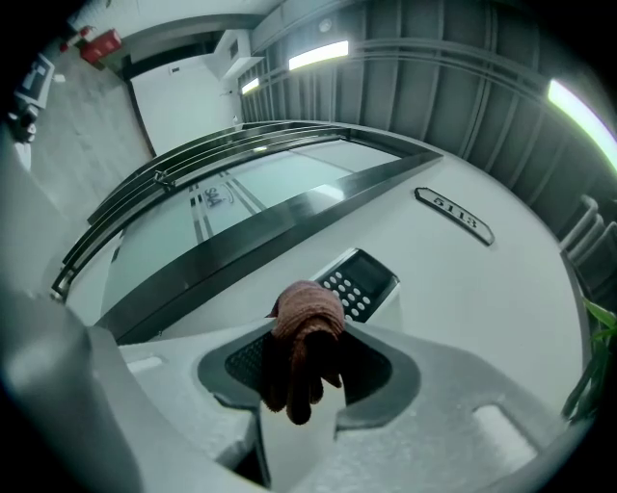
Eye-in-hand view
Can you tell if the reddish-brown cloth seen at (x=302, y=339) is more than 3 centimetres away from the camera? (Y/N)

Y

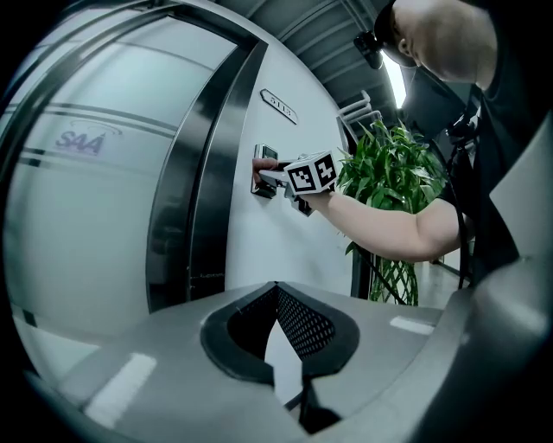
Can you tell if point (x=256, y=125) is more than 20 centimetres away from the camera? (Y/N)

Y

